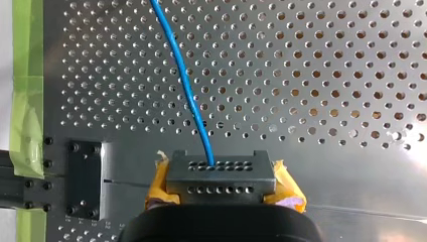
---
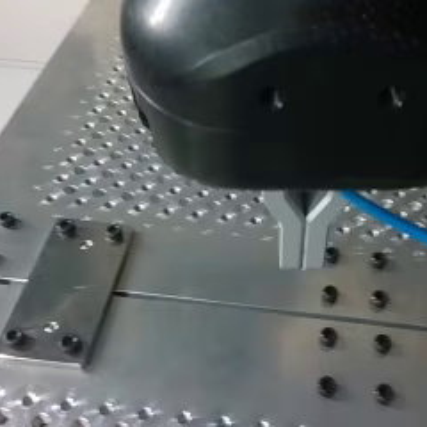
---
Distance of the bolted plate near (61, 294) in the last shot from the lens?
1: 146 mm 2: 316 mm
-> 2
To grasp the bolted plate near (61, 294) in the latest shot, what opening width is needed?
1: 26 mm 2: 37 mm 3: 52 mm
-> 3
